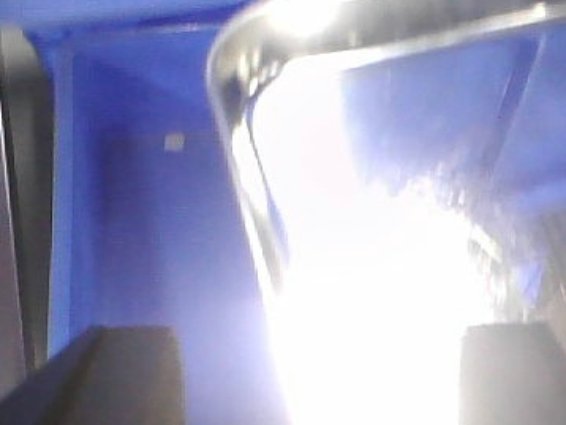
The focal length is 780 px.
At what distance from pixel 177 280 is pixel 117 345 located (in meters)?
0.670

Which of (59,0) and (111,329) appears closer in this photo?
(111,329)

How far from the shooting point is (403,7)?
0.245 metres

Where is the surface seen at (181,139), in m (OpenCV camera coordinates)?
(-0.112, -0.080, 0.860)

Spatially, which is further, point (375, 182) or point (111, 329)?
point (375, 182)

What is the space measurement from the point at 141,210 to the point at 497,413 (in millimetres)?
745

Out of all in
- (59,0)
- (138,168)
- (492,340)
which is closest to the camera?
(492,340)

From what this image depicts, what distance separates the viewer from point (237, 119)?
23.3 centimetres

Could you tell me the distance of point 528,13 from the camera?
0.263 m

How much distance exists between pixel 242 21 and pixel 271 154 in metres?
0.042

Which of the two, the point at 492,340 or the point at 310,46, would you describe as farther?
the point at 310,46

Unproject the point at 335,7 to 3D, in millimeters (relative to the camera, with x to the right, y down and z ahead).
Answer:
(16, -62, 231)

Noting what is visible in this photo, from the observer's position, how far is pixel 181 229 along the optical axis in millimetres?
810

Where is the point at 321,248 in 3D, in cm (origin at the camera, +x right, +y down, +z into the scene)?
(1.2, 1.1, 24.1)

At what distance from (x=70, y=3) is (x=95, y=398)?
0.174 metres

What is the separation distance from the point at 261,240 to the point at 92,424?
11.8cm

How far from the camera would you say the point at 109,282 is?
78.0 centimetres

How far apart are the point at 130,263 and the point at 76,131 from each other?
0.567 feet

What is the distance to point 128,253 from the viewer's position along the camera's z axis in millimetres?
797

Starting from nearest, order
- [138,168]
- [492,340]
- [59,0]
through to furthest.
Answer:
[492,340]
[59,0]
[138,168]

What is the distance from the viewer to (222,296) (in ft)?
2.498

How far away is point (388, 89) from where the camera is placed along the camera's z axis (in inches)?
10.43

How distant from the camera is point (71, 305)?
48.8cm
